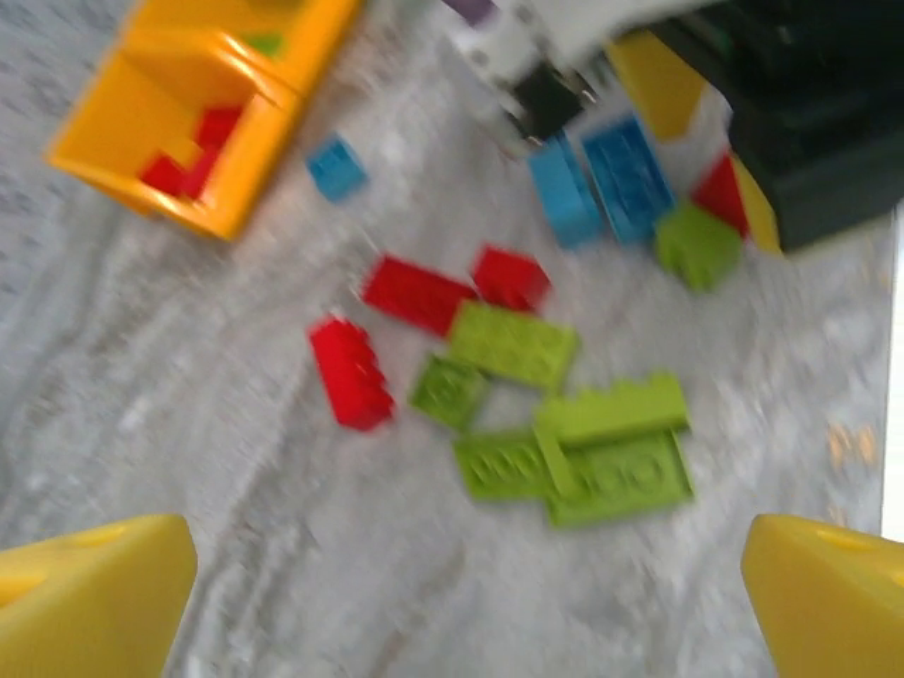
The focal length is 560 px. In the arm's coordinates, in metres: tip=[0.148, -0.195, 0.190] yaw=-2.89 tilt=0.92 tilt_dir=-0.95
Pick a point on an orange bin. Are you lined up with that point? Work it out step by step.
Orange bin: pixel (262, 157)
Where the gripper would land if lowered vertically: (643, 561)
Error right in the picture ≈ -0.226 m
Error up in the picture ≈ 0.269 m
Picture right, in the arm's axes = (cos(yaw), sin(yaw)) = (cos(-2.89), sin(-2.89)) = (-0.969, -0.249)
Picture up, in the arm's axes = (-sin(yaw), cos(yaw)) = (0.249, -0.969)
Move = error right * picture right + error up * picture up = -0.226 * (-0.969, -0.249) + 0.269 * (0.249, -0.969) = (0.286, -0.204) m
Target = tip + move = (0.148, -0.195) + (0.286, -0.204) = (0.434, -0.399) m
Length of the move = sqrt(0.286^2 + (-0.204)^2) = 0.351 m
Lined up (within 0.02 m)? 0.351 >= 0.02, so no
